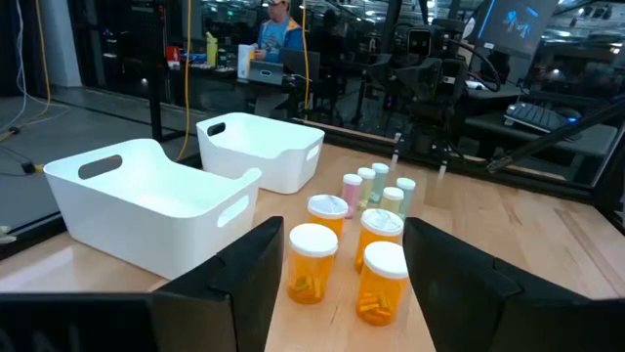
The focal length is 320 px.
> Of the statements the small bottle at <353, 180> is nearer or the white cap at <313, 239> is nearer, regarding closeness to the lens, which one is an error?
the small bottle is nearer
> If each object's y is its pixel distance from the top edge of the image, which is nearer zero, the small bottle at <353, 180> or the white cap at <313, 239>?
the small bottle
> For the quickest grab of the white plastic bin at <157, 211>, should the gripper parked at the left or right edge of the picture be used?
left
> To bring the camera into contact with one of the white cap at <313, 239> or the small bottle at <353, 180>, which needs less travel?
the white cap
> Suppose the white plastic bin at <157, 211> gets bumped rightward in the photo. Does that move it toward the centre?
yes
